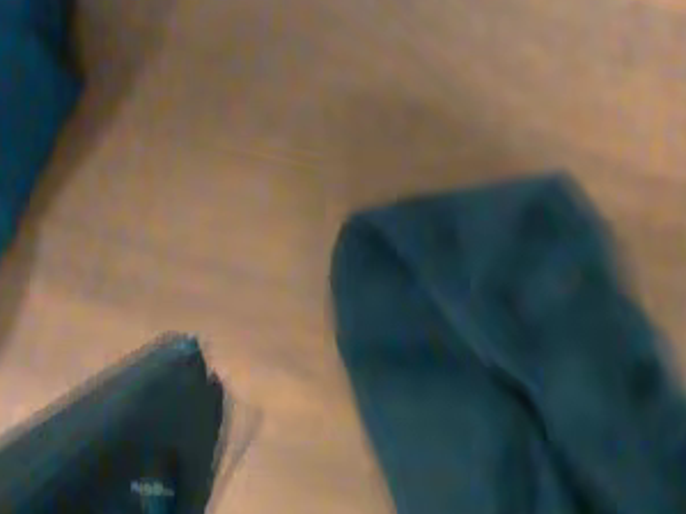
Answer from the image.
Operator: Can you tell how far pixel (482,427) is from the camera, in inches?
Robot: 14.1 in
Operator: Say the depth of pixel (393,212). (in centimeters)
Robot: 40.7 cm
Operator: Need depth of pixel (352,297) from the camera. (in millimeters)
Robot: 397 mm
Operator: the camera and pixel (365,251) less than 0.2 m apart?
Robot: no
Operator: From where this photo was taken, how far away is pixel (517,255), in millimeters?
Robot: 381 mm
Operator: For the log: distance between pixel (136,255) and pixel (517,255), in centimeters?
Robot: 22.4 cm
